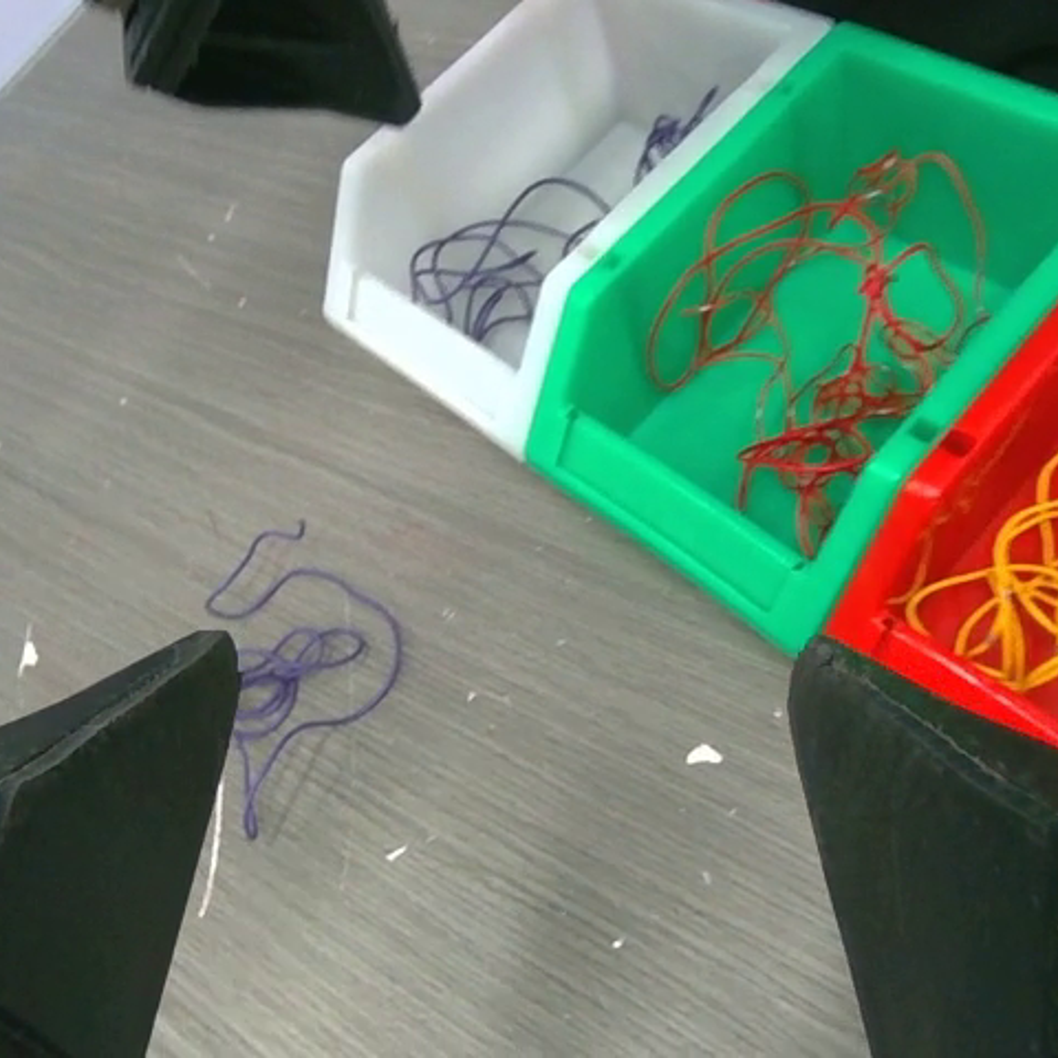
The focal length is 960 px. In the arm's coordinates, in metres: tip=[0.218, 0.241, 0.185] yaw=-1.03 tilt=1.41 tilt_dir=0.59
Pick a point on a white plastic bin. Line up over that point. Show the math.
White plastic bin: pixel (545, 104)
Where the gripper would land: (663, 871)
Offset right in the picture ≈ -0.019 m
Offset up in the picture ≈ 0.306 m
Picture right, in the arm's axes = (cos(yaw), sin(yaw)) = (cos(-1.03), sin(-1.03)) = (0.515, -0.857)
Picture up, in the arm's axes = (-sin(yaw), cos(yaw)) = (0.857, 0.515)
Move = offset right * picture right + offset up * picture up = -0.019 * (0.515, -0.857) + 0.306 * (0.857, 0.515) = (0.252, 0.174) m
Goal = tip + move = (0.218, 0.241) + (0.252, 0.174) = (0.470, 0.415) m
Distance to move = sqrt(0.252^2 + 0.174^2) = 0.306 m
Lined up before the move (within 0.02 m)? 0.306 >= 0.02, so no
